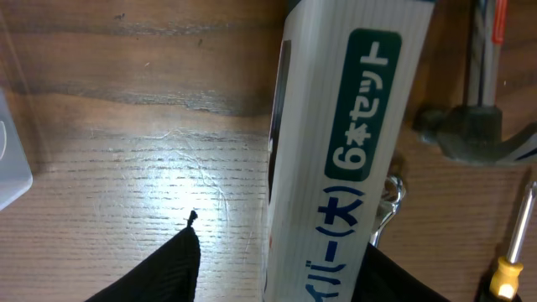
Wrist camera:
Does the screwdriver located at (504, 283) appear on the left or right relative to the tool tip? right
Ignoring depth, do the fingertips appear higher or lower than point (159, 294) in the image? higher
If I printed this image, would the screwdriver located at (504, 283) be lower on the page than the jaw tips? yes
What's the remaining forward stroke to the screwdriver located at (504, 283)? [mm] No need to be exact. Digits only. 39
